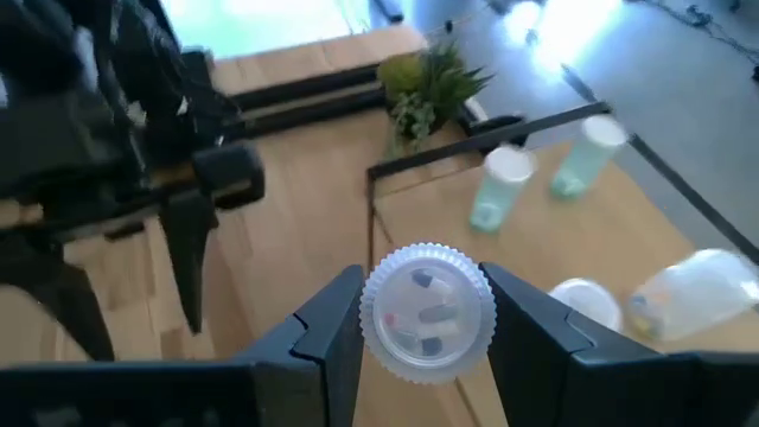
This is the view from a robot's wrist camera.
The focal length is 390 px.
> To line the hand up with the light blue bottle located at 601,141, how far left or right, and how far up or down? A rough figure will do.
Right by 12 centimeters; up by 1 centimeter.
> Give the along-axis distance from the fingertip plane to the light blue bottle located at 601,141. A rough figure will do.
14 centimeters.
